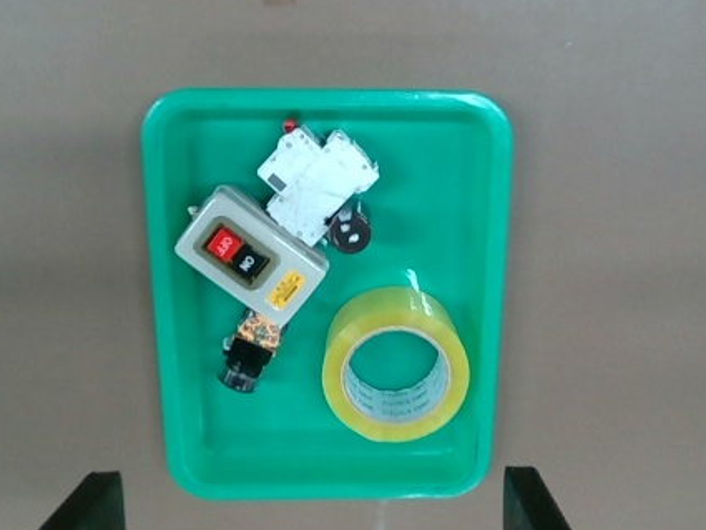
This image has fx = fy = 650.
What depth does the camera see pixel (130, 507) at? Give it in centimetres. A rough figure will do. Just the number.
58
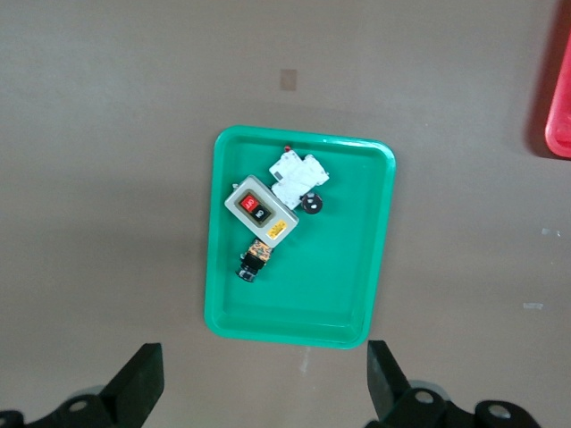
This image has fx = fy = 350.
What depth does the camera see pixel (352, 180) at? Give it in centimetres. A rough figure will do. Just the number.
53
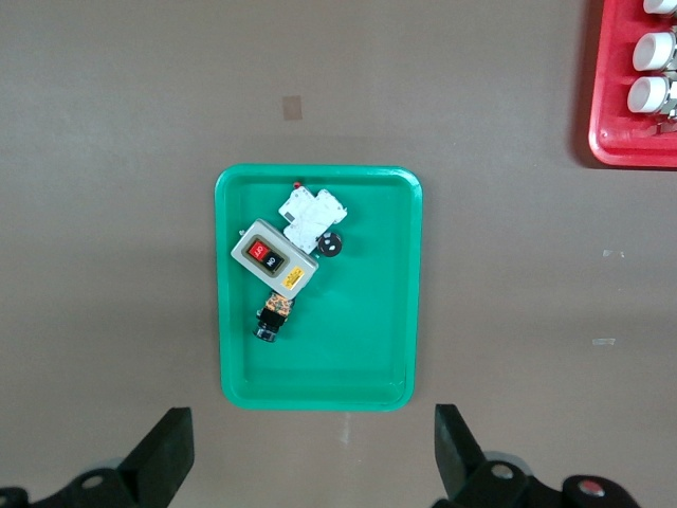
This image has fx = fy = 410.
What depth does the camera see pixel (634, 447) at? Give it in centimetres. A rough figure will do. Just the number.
61
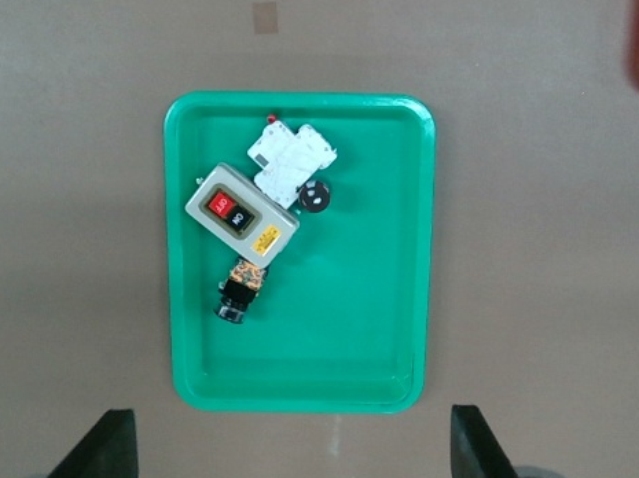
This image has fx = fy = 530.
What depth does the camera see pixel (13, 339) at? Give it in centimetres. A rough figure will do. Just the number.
60
